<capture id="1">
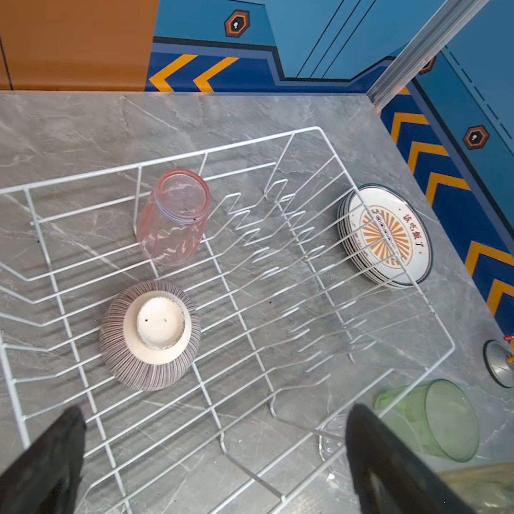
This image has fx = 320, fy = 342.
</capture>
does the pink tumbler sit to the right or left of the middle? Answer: left
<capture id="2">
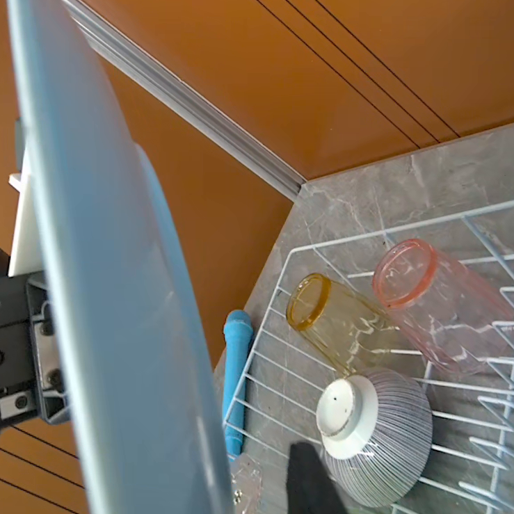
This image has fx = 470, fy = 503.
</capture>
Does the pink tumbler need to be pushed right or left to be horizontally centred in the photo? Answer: left
